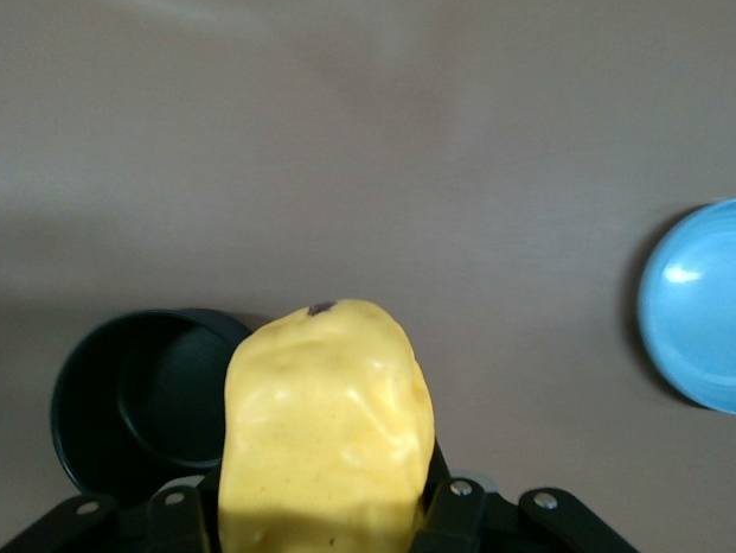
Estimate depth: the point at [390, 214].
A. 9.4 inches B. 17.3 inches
B
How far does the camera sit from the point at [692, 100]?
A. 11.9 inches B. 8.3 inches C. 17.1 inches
C
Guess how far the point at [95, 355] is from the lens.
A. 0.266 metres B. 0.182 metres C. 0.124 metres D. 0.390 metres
D
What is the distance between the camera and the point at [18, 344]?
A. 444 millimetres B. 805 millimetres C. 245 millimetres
A
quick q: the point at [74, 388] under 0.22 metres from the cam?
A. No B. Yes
A
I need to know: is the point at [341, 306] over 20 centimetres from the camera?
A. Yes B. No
B
